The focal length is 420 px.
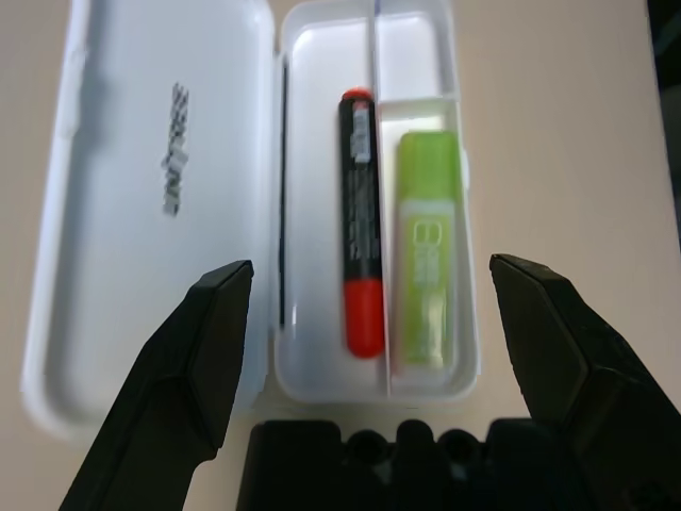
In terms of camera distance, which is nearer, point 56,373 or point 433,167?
point 56,373

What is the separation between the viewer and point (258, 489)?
0.187 feet

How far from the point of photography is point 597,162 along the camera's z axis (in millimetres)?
196

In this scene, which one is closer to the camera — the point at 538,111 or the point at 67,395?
the point at 67,395

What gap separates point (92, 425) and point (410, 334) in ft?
0.39

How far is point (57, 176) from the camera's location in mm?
123

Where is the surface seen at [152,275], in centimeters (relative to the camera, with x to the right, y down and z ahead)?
(-6.6, 0.6, 14.8)

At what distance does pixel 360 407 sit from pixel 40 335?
0.397 ft

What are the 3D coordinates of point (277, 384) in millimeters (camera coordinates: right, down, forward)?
(-28, 56, 187)

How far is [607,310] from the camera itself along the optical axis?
0.18 meters

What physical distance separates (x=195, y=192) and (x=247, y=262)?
6.2 centimetres

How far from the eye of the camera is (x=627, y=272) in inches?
7.22

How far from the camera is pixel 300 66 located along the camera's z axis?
221mm

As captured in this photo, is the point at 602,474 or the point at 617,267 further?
the point at 617,267

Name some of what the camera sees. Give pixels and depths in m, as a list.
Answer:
- red marker [360,225]: 0.188 m
- light-green bar [429,246]: 0.187 m

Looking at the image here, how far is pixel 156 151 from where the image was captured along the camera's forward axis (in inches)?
6.09

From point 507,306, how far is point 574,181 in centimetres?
11.6

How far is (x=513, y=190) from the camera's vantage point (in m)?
0.20
